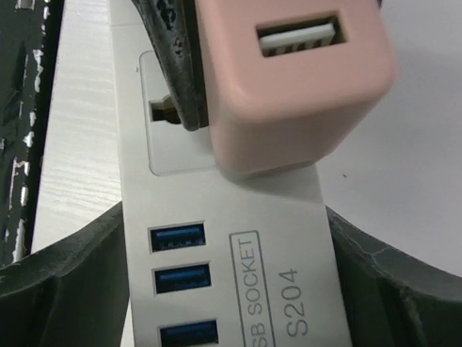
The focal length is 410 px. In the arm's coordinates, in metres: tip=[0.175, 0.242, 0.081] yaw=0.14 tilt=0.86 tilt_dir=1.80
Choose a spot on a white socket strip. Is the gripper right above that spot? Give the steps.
White socket strip: pixel (231, 214)
Where the gripper would land: (218, 205)
Gap right in the image ≈ 0.009 m
Gap up in the image ≈ 0.006 m, ignoring height (the point only appears below the landing spot because of the viewpoint)
Image right, in the arm's axes = (cos(yaw), sin(yaw)) = (cos(0.14), sin(0.14)) = (0.990, 0.140)
Image up, in the arm's axes = (-sin(yaw), cos(yaw)) = (-0.140, 0.990)
Move = gap right × image right + gap up × image up = 0.009 × (0.990, 0.140) + 0.006 × (-0.140, 0.990) = (0.008, 0.007) m
New position = tip + move = (0.175, 0.242) + (0.008, 0.007) = (0.183, 0.249) m
Distance to move = √(0.008² + 0.007²) = 0.011 m
Lined up (within 0.02 m)? 0.011 < 0.02, so yes
